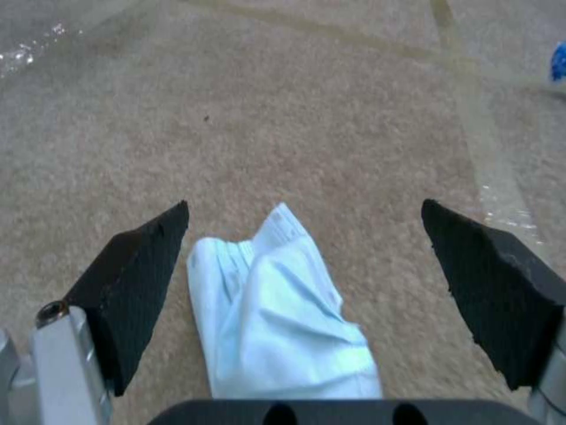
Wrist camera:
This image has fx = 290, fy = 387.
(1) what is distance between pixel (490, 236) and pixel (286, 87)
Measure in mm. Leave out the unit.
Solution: 295
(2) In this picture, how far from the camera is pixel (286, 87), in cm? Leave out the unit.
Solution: 35.2
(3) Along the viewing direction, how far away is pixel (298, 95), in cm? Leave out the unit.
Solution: 34.5
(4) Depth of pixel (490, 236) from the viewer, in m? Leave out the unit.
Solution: 0.091
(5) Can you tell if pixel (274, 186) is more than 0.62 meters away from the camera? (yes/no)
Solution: no
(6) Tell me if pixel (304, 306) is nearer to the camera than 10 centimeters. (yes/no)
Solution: no
